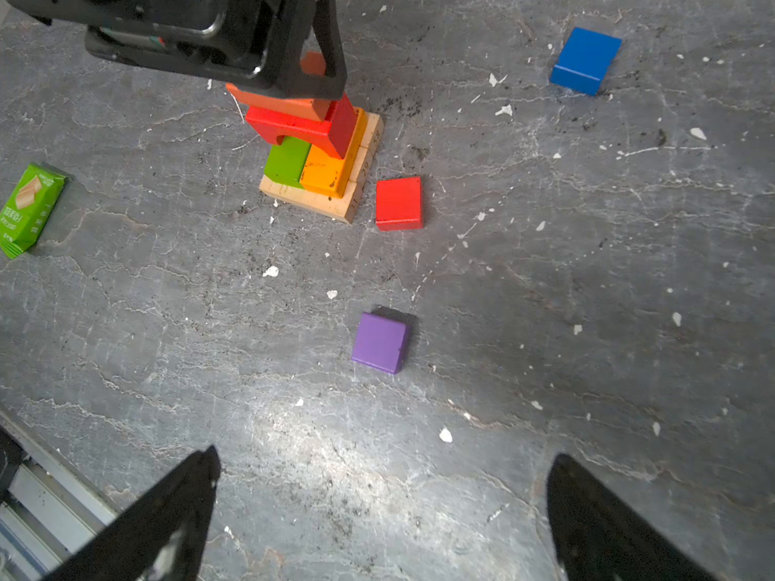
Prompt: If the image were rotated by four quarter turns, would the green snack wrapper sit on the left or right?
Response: left

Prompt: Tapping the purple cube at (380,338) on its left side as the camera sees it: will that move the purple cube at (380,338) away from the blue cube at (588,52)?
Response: no

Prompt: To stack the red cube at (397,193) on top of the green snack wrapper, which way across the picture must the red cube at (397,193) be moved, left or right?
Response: left

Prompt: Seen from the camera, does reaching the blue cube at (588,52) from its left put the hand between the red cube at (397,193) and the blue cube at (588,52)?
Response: yes

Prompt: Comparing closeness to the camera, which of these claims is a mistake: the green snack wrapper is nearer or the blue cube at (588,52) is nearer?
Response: the green snack wrapper is nearer

